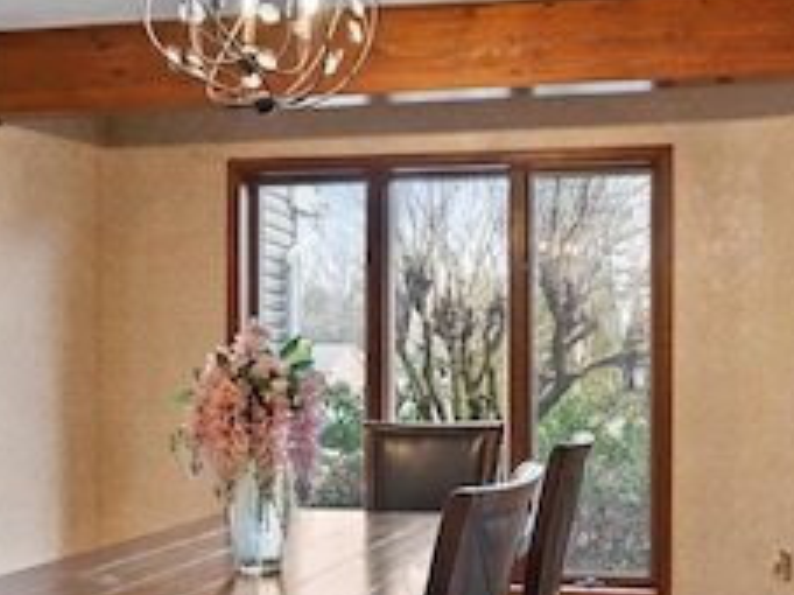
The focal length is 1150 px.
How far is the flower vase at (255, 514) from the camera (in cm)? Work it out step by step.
Edges: (276, 468), (263, 575)
True span: about 23.4 cm
Span in pixels = sqrt((276 - 263)^2 + (575 - 468)^2) = 108 px
Distance from the camera = focal length * true span / span in pixels = 1150 * 23.4 / 108 = 249.2 cm
